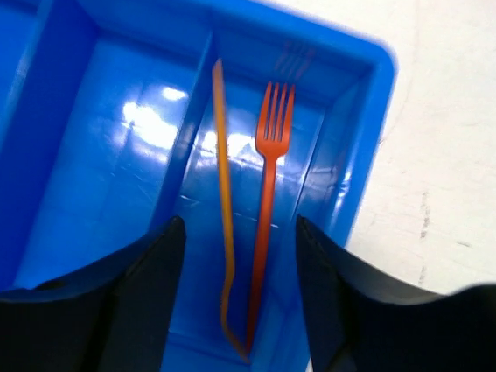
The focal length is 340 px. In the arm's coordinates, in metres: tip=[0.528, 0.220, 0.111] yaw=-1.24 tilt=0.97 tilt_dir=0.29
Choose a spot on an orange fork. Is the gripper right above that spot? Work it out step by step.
Orange fork: pixel (274, 128)
Where the gripper would land: (238, 220)
Error right in the picture ≈ 0.023 m
Error up in the picture ≈ 0.061 m
Picture right, in the arm's axes = (cos(yaw), sin(yaw)) = (cos(-1.24), sin(-1.24)) = (0.325, -0.946)
Picture up, in the arm's axes = (-sin(yaw), cos(yaw)) = (0.946, 0.325)
Move = error right · picture right + error up · picture up = 0.023 · (0.325, -0.946) + 0.061 · (0.946, 0.325) = (0.065, -0.002) m
Goal = tip + move = (0.528, 0.220) + (0.065, -0.002) = (0.593, 0.218) m
Distance to move = √(0.065² + (-0.002)²) = 0.065 m
Lined up (within 0.02 m)? 0.065 ≥ 0.02, so no
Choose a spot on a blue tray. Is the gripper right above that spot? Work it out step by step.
Blue tray: pixel (97, 148)
Where the gripper would land: (238, 220)
Error right in the picture ≈ -0.094 m
Error up in the picture ≈ 0.047 m
Picture right, in the arm's axes = (cos(yaw), sin(yaw)) = (cos(-1.24), sin(-1.24)) = (0.325, -0.946)
Picture up, in the arm's axes = (-sin(yaw), cos(yaw)) = (0.946, 0.325)
Move = error right · picture right + error up · picture up = -0.094 · (0.325, -0.946) + 0.047 · (0.946, 0.325) = (0.014, 0.104) m
Goal = tip + move = (0.528, 0.220) + (0.014, 0.104) = (0.542, 0.324) m
Distance to move = √(0.014² + 0.104²) = 0.105 m
Lined up (within 0.02 m)? 0.105 ≥ 0.02, so no
